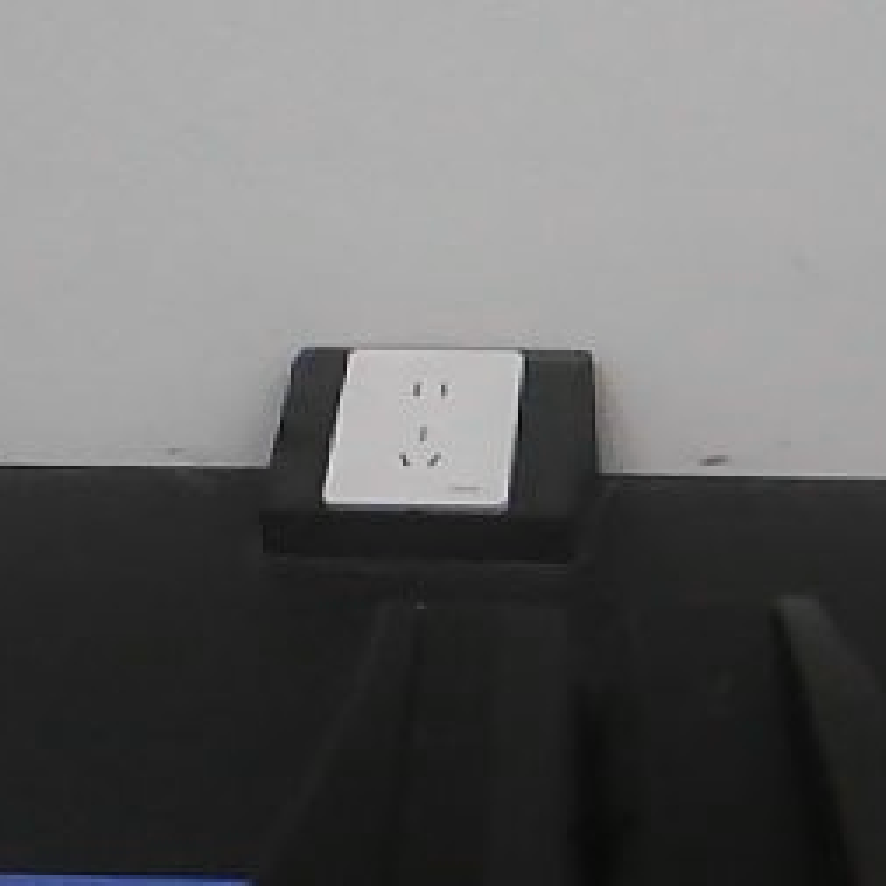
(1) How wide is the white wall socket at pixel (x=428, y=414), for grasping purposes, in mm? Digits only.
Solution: 86
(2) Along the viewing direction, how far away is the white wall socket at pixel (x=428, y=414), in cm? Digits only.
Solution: 81.8
